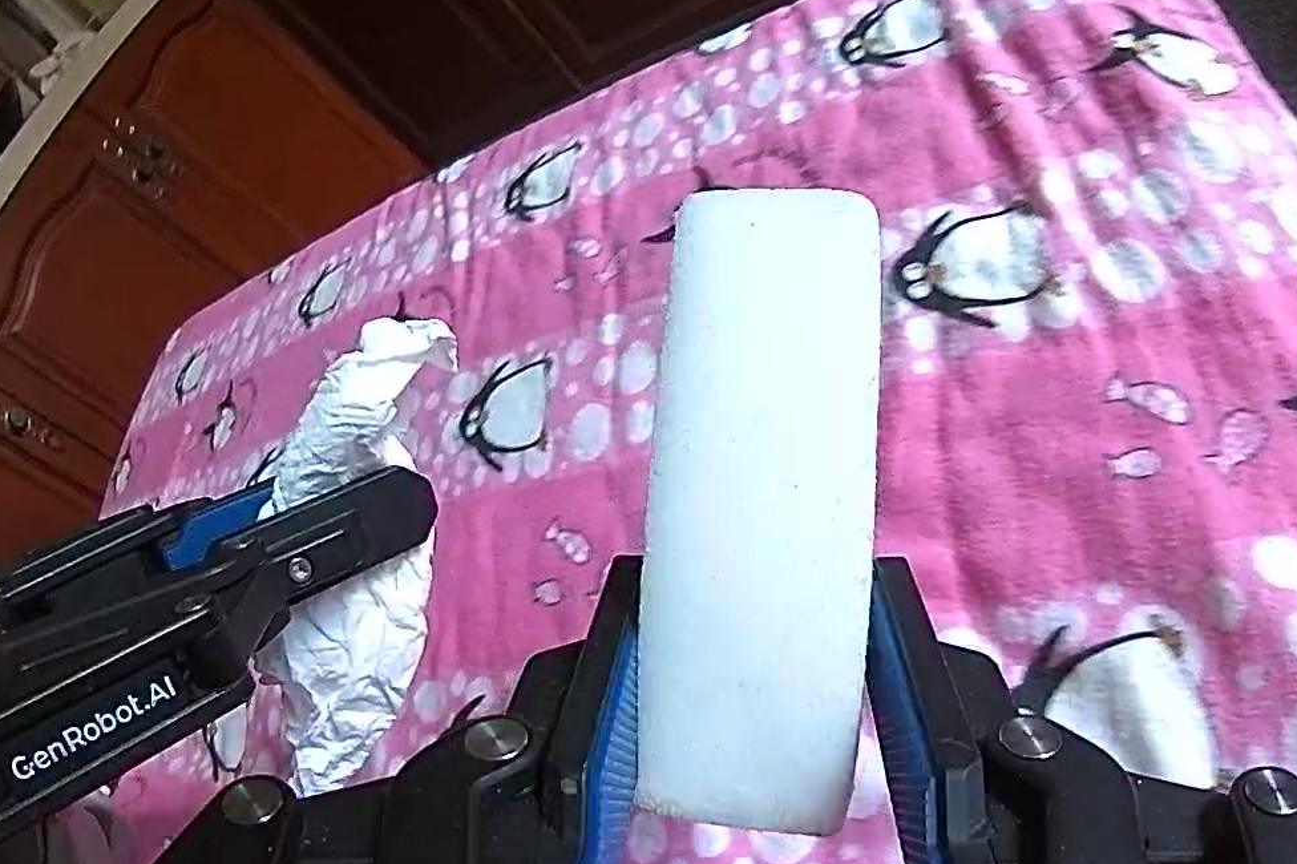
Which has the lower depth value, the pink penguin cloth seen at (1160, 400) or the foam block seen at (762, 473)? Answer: The foam block.
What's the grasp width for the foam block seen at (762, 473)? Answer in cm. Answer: 2.9 cm.
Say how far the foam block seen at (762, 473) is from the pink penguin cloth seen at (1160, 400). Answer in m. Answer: 0.132 m.
